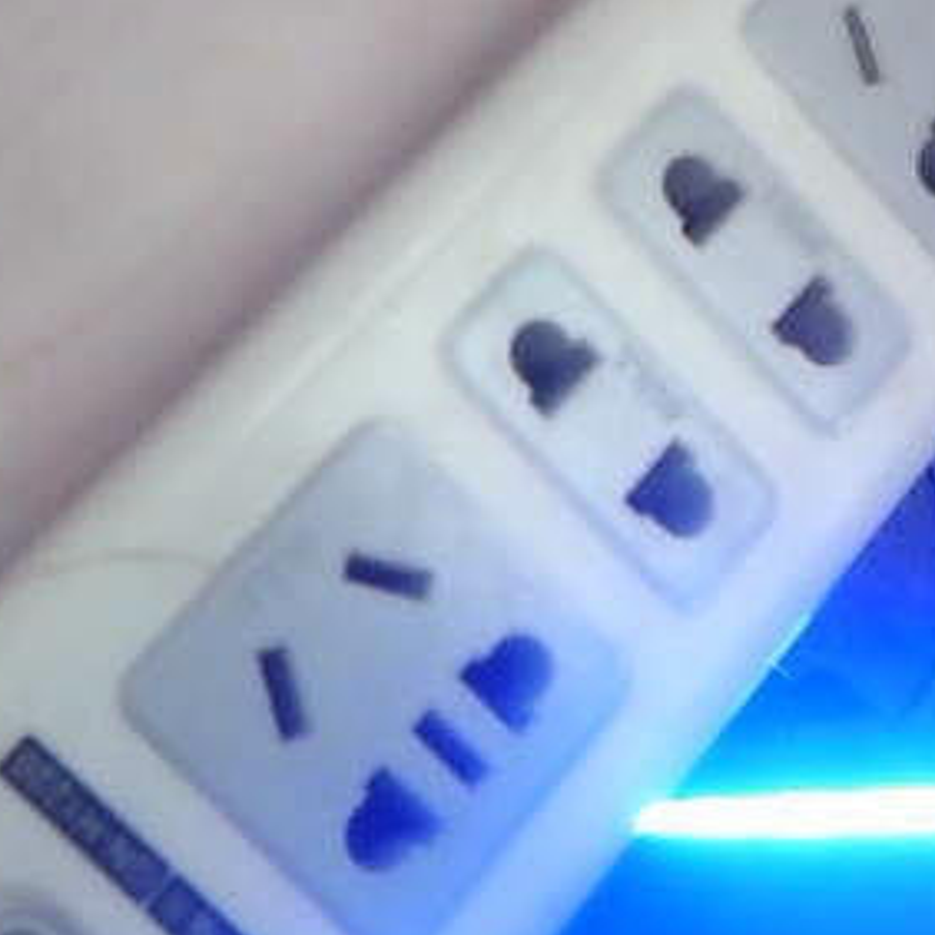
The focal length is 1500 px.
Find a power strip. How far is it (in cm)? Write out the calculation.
Location: (273, 767)
Endpoints: (178, 409), (621, 848)
Size in the image = sqrt((621 - 178)**2 + (848 - 409)**2) = 624 px
Real size ~ 5.4 cm
Depth = focal length * real size / size in the image = 1500 * 5.4 / 624 = 13.0 cm
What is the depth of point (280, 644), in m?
0.12
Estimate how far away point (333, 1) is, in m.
0.17
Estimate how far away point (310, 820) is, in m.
0.12
